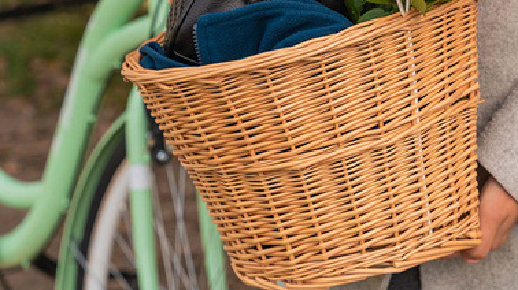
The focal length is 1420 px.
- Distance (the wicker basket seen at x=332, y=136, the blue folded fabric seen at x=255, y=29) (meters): 0.12
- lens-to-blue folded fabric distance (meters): 1.34
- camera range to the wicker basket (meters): 1.33
